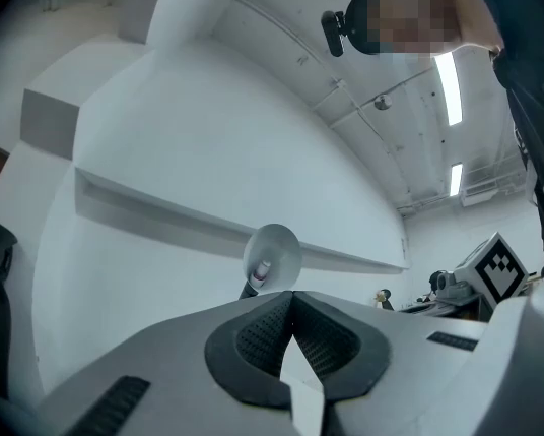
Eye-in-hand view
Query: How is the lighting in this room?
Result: The room is evenly lit with a cool tone, and bright tube-like lights glow on the ceiling.
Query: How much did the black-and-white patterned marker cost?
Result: Can't tell from the photo.
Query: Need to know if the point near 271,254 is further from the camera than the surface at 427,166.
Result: No.
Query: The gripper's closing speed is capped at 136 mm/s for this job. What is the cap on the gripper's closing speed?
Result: The closing speed is capped at 136 mm/s.
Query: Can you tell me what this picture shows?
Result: It is a wide-angle, low view across a pale surface, with dark gripper jaws in front, a round translucent item beyond them, a black-and-white patterned marker to the right, and part of a person at the top right.
